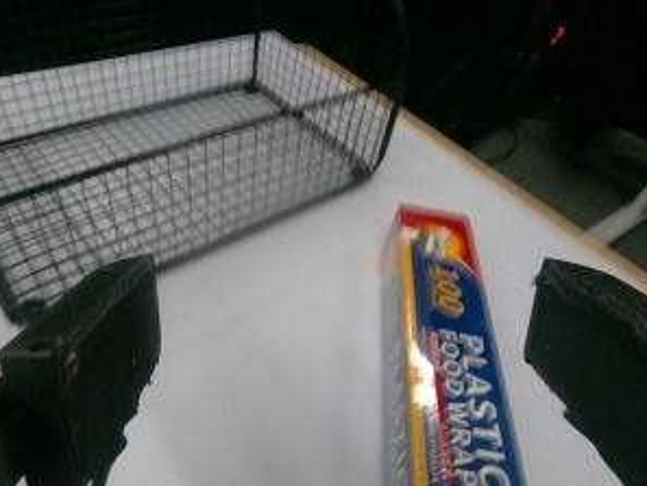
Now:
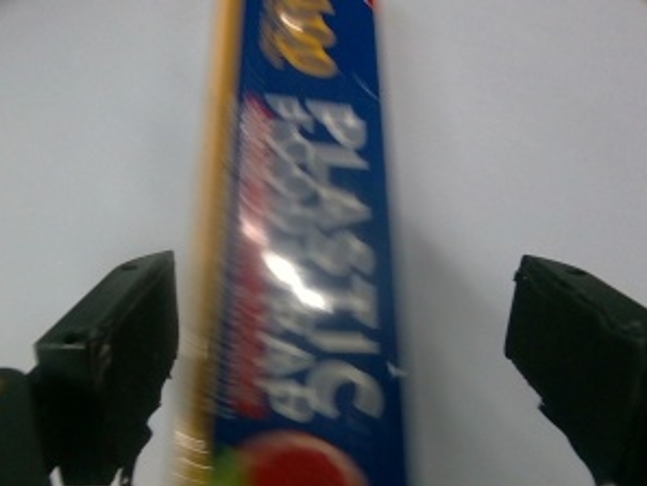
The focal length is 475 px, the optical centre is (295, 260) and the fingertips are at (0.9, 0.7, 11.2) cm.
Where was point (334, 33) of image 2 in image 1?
[461, 289]
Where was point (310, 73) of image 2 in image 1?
[450, 309]
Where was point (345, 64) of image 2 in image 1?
[468, 305]
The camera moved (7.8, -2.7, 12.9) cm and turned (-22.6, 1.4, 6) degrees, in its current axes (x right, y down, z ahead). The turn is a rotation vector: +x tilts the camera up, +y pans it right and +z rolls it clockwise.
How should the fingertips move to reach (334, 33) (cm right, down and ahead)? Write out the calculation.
In image 1: (461, 289)
Lens distortion: small
Without the rotation = (461, 289) rotated by (22.6, -1.4, -6) degrees = (450, 78)
Disparity in x = 450 - 334 = 116 px
Pixels from centre = 450 - 295 = 155 px
Depth = (focal length * move right - pixels from centre * move ahead) / disparity = (475 * 7.8 - 155 * 12.9) / 116 = (3705 - 1999.5) / 116 = 1705.5 / 116 = 14.7 cm
Right of the camera = (x - centre x) * depth / focal length = (334 - 295) * 14.7 / 475 = 1.2 cm
Down from the camera = (y - centre y) * depth / focal length = (33 - 260) * 14.7 / 475 = -7.0 cm
From the fingertips = (right, down, depth) - fingertips = (1.2, -7.0, 14.7) - (0.9, 0.7, 11.2) = (0.3, -7.7, 3.5) cm
Between the fingers? no
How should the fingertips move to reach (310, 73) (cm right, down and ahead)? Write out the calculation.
In image 1: (450, 309)
Lens distortion: small
Without the rotation = (450, 309) rotated by (22.6, -1.4, -6) degrees = (438, 101)
Disparity in x = 438 - 310 = 128 px
Pixels from centre = 438 - 295 = 143 px
Depth = (focal length * move right - pixels from centre * move ahead) / disparity = (475 * 7.8 - 143 * 12.9) / 128 = (3705 - 1844.7) / 128 = 1860.3 / 128 = 14.5 cm
Right of the camera = (x - centre x) * depth / focal length = (310 - 295) * 14.5 / 475 = 0.5 cm
Down from the camera = (y - centre y) * depth / focal length = (73 - 260) * 14.5 / 475 = -5.7 cm
From the fingertips = (right, down, depth) - fingertips = (0.5, -5.7, 14.5) - (0.9, 0.7, 11.2) = (-0.4, -6.4, 3.3) cm
Between the fingers? no
